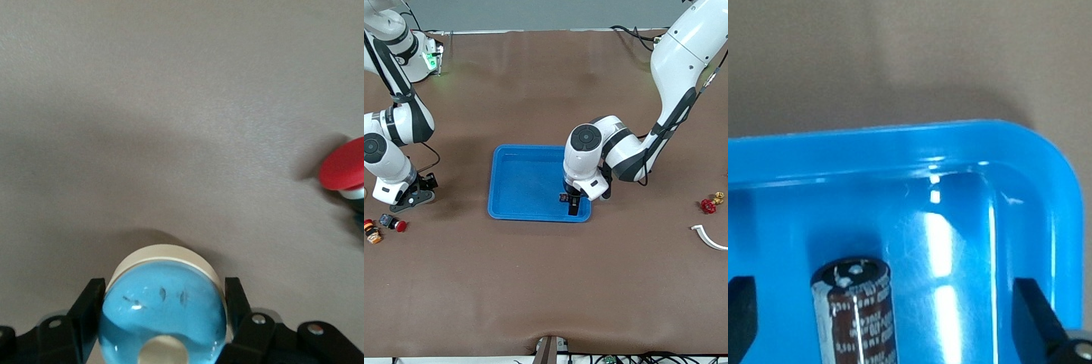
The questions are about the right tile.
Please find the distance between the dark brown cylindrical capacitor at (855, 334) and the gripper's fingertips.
0.7 inches, roughly.
